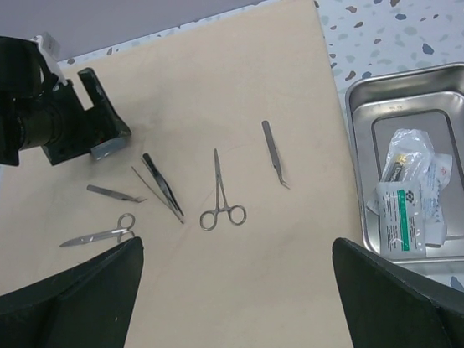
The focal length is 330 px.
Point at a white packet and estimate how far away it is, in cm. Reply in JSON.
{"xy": [399, 201], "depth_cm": 38.2}
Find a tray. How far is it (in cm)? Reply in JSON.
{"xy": [446, 101], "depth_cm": 42.4}
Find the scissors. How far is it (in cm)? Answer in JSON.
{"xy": [227, 209], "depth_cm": 45.8}
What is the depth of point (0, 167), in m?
0.623
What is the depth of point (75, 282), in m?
0.092
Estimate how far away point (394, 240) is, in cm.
37.7
